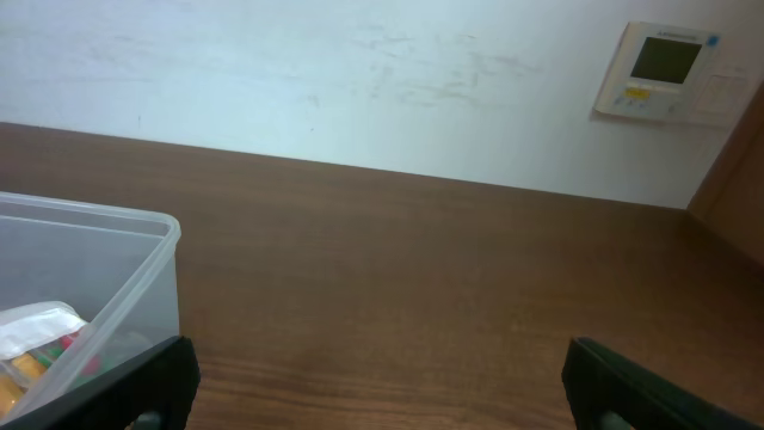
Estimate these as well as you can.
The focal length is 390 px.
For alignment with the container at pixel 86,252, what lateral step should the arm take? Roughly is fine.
8in to the left
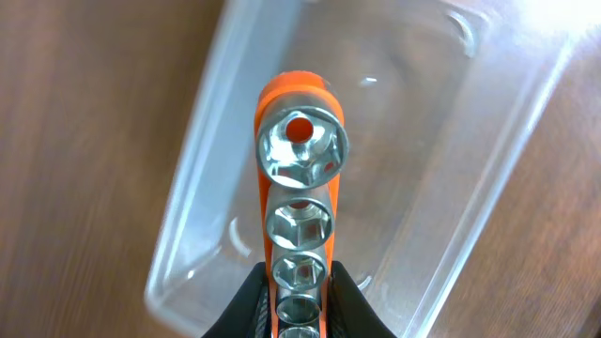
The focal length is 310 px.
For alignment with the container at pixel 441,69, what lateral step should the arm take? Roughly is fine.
5in to the right
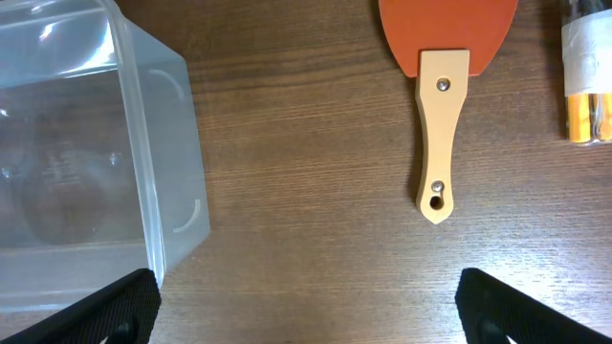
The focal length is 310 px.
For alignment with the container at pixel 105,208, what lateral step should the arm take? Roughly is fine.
8in to the left
